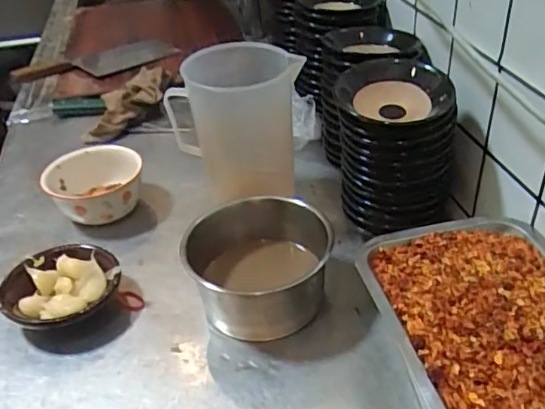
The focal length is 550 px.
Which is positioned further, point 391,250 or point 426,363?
point 391,250

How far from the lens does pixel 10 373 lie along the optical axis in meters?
0.561

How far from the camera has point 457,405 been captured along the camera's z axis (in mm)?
379

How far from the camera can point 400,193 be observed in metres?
0.597

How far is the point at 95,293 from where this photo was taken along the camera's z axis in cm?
61.2

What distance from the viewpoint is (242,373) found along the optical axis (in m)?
0.542

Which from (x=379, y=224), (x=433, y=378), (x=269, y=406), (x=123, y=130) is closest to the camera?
(x=433, y=378)

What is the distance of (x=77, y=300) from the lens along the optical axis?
1.975ft

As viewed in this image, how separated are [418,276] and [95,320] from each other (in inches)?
14.28

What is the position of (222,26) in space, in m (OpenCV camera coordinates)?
(-0.118, -0.426, 1.323)

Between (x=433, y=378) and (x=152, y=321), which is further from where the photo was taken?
(x=152, y=321)

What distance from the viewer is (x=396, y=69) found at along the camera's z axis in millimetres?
616

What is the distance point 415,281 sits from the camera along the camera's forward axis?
48.2 centimetres

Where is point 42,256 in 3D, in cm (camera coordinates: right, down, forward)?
(-25.8, 5.9, 64.4)

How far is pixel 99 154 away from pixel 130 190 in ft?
0.329

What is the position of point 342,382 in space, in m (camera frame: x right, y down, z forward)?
(0.068, 0.171, 0.522)

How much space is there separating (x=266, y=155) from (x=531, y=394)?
47.3 cm

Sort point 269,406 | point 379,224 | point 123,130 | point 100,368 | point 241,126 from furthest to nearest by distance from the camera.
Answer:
point 123,130
point 241,126
point 379,224
point 100,368
point 269,406

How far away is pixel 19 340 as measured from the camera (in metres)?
0.598

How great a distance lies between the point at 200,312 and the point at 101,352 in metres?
0.107

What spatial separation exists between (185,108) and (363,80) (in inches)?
15.75

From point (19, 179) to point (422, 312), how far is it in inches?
25.63

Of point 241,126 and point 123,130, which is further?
point 123,130
